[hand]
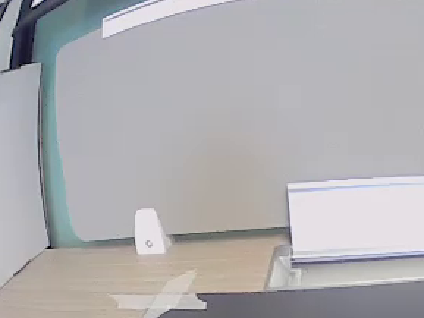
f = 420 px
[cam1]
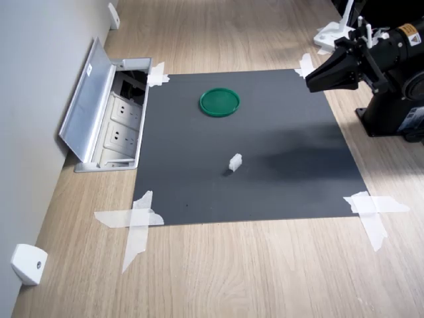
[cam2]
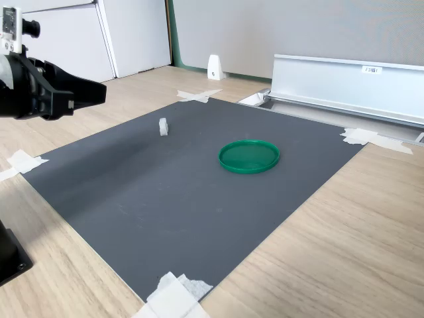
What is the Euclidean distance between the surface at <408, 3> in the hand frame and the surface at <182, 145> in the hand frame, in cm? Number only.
33
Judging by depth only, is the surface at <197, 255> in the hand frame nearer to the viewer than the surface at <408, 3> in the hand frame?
No.
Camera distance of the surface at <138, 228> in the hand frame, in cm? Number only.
54
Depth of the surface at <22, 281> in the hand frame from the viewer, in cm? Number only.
52
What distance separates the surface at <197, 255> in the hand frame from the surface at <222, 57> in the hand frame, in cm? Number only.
24
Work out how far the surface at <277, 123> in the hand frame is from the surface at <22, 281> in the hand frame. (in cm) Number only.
44
